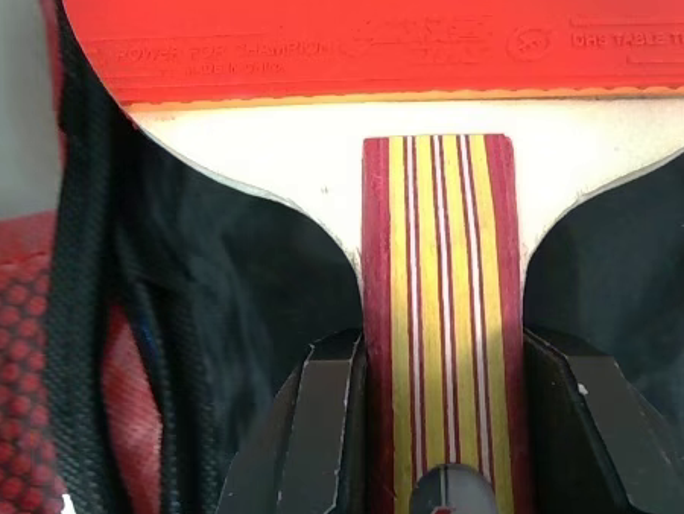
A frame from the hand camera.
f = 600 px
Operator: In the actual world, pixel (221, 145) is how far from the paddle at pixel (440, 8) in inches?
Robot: 1.8
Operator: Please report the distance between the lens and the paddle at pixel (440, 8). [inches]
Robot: 4.1
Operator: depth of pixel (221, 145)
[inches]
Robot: 4.1
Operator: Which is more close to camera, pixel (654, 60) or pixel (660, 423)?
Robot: pixel (660, 423)
